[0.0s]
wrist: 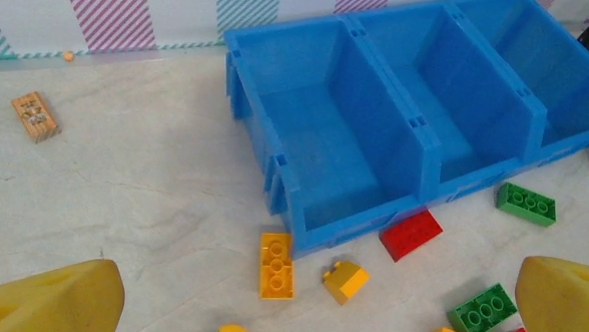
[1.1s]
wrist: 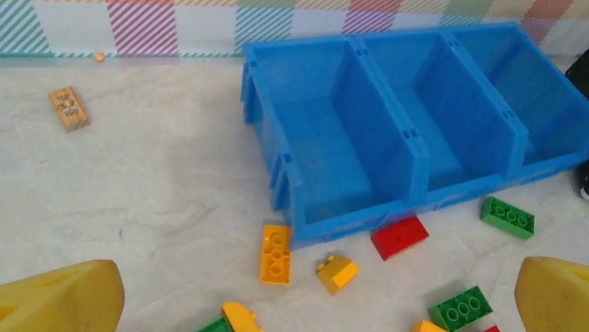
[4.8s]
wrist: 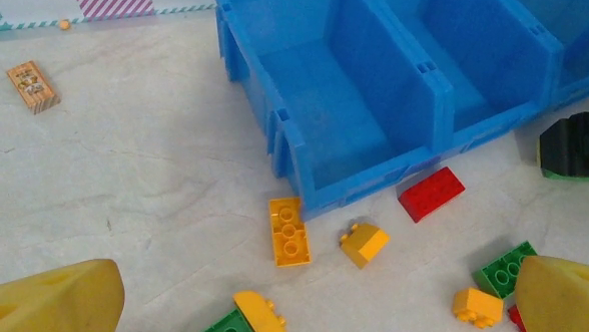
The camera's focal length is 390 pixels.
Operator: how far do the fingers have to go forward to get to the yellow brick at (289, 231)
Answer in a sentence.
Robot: Measured along the approach axis, the fingertips are short of the yellow brick at (289, 231) by 222 mm.
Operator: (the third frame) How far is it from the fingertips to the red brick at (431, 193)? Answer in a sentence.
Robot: Distance from the claw tips to the red brick at (431, 193) is estimated at 336 mm.
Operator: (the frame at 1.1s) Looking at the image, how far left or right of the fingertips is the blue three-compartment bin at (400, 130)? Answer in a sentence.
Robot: The left-right offset of the blue three-compartment bin at (400, 130) with respect to the end effector is 98 mm to the right.
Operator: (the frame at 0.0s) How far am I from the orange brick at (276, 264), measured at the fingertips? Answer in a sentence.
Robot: Measured at the fingertips, my distance to the orange brick at (276, 264) is 318 mm.
